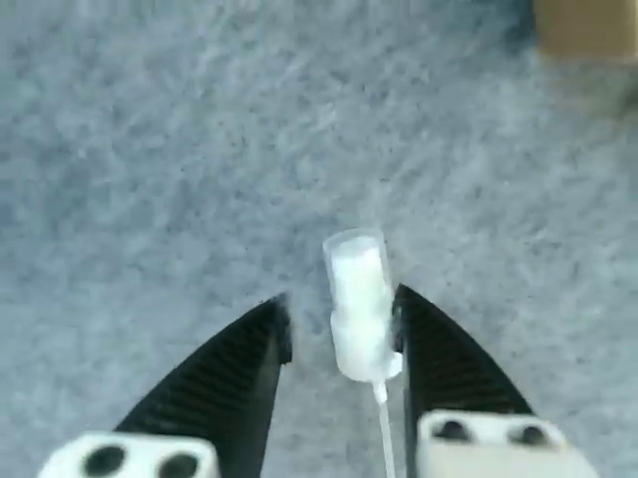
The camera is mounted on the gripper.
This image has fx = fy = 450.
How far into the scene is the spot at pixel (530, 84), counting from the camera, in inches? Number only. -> 4.6
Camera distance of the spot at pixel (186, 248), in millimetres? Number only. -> 139
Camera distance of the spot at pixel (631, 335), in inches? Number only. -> 5.8
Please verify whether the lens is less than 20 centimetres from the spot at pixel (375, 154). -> Yes
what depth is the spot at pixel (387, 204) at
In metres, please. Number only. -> 0.131
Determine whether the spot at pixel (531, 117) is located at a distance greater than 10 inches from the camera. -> No
